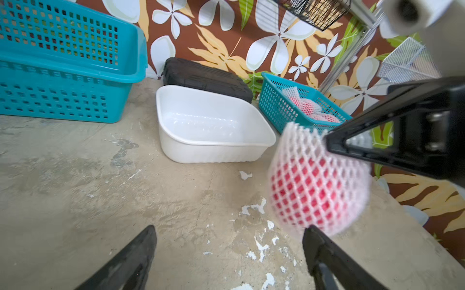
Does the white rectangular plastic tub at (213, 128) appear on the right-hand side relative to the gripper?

No.

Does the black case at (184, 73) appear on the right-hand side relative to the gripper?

No.

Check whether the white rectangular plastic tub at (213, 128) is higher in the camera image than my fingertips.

Yes.

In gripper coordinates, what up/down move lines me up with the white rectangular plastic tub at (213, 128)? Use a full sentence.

The up/down move of the end effector in its own frame that lines it up with the white rectangular plastic tub at (213, 128) is 6.2 centimetres down.

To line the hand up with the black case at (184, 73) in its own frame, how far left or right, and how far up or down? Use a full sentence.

To line the gripper up with the black case at (184, 73) in its own frame, it should move 11.3 centimetres left and 5.2 centimetres up.

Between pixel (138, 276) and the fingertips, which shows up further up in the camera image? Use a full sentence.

The fingertips are further up in the camera image.

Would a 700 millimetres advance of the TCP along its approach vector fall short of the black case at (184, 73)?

No.

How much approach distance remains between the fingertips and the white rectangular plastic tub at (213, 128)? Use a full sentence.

The remaining forward travel before the fingers are even with the white rectangular plastic tub at (213, 128) is 31.0 centimetres.

